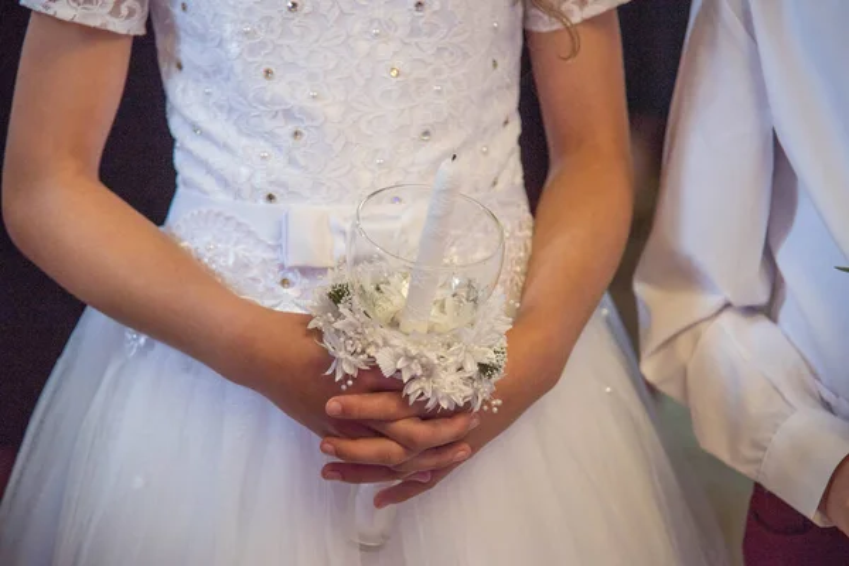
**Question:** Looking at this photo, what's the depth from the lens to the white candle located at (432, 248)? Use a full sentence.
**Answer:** The distance between the camera and the white candle located at (432, 248) comes out to 71.6 centimetres.

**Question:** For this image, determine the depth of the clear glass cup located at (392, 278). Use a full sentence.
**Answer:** The clear glass cup located at (392, 278) has a depth from the camera of 74.9 centimetres.

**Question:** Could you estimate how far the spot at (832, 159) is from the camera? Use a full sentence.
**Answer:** The scene depth at the spot at (832, 159) is 88.9 centimetres.

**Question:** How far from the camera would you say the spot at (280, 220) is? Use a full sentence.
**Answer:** The spot at (280, 220) appears at a camera distance of 91.4 centimetres.

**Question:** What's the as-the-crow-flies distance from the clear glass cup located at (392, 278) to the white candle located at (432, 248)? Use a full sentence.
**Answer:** The actual distance between the clear glass cup located at (392, 278) and the white candle located at (432, 248) is close to 4.3 centimetres.

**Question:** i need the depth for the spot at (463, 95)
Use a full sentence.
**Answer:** The spot at (463, 95) has a depth from the camera of 94.5 centimetres.

